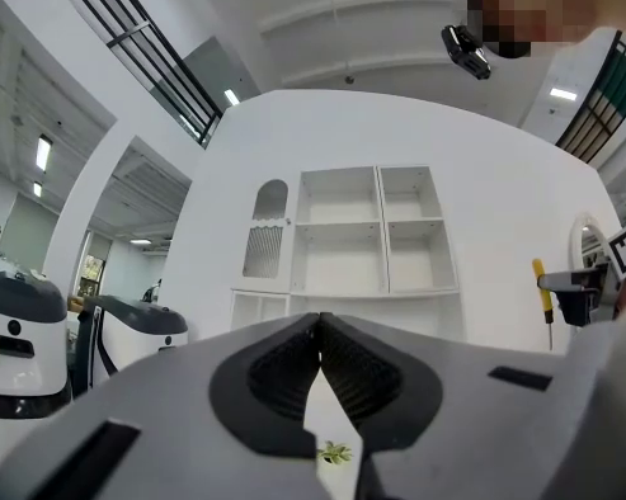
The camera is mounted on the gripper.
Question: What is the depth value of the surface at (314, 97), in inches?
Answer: Roughly 64.1 in.

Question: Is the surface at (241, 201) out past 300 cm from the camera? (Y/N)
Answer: N.

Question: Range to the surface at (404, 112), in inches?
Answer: Roughly 49.1 in.

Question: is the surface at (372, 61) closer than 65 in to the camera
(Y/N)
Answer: N.

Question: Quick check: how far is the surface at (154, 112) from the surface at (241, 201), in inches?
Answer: Straight line: 50.7 in.

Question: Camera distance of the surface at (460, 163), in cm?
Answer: About 100.8 cm from the camera.

